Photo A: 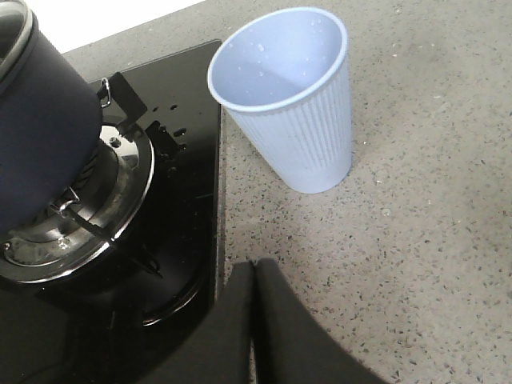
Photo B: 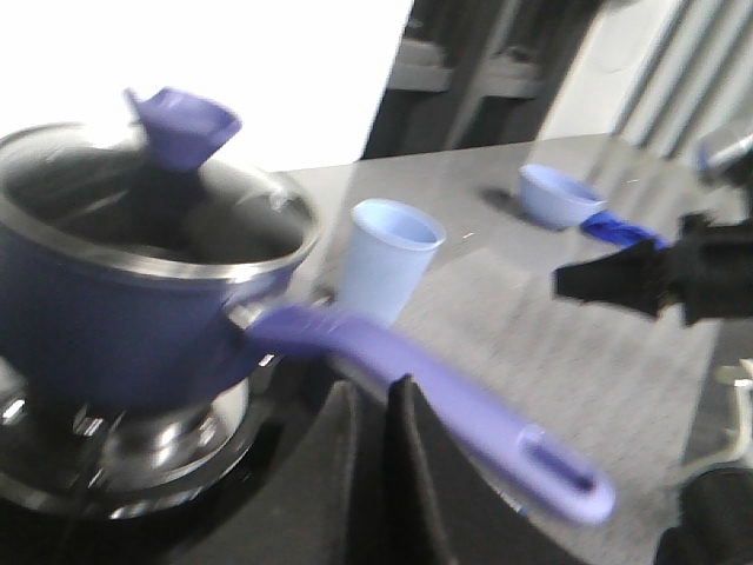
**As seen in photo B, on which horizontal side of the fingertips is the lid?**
Left.

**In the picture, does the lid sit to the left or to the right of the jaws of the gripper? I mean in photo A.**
Left.

